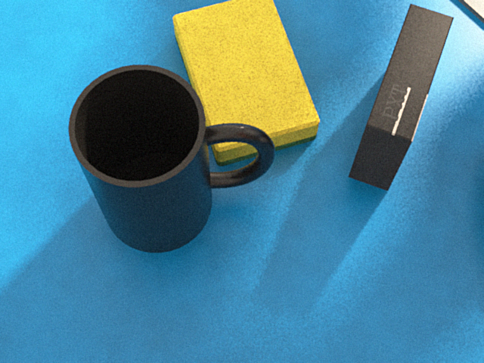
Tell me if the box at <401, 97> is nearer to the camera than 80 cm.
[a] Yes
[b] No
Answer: a
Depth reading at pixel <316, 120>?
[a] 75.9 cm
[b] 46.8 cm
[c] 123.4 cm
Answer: b
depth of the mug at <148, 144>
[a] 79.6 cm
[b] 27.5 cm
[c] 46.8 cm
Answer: c
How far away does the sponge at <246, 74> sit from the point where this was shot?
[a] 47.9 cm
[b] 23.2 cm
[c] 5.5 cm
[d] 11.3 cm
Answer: a
